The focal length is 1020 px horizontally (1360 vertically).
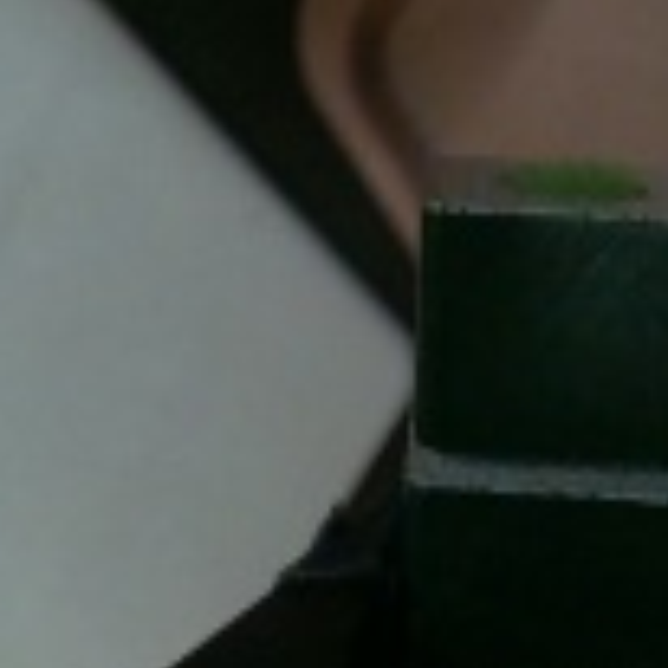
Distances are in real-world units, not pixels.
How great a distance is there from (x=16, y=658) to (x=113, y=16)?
15.1 centimetres

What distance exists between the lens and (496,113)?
0.248 m

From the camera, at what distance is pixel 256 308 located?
276mm

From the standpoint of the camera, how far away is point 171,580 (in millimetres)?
303

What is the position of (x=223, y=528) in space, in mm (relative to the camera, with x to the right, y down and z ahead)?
(-31, 42, 295)

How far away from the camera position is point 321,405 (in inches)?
10.82

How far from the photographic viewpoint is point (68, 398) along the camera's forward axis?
0.983 ft

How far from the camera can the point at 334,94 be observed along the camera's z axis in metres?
0.254

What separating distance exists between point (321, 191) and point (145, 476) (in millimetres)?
82

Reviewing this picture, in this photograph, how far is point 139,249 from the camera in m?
0.283

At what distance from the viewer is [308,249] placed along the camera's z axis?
10.57 inches

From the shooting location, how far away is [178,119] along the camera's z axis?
0.896ft

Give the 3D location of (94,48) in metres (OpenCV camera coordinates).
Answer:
(-0.060, -0.054, 0.276)

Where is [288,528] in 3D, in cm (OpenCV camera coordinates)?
(-1.2, 4.0, 28.3)

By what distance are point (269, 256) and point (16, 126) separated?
7.2 centimetres

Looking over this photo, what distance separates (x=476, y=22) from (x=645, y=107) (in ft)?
0.143
